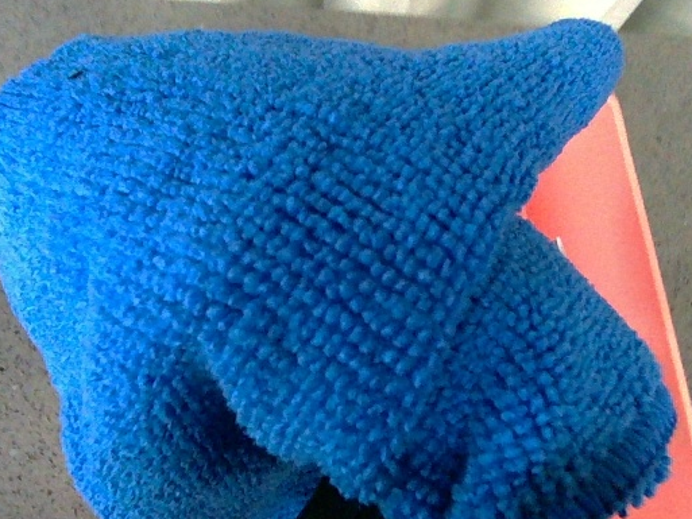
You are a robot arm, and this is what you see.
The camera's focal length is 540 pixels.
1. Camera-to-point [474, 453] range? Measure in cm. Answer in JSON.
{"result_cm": 6.2}
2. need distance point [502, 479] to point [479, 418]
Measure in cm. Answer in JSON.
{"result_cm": 0.7}
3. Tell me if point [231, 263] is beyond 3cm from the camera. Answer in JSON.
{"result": true}
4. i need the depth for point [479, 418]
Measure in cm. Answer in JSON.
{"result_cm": 6.3}
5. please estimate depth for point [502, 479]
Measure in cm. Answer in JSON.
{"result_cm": 6.0}
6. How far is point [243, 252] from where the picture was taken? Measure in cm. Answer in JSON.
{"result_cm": 6.4}
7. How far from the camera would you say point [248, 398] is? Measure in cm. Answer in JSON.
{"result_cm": 6.4}
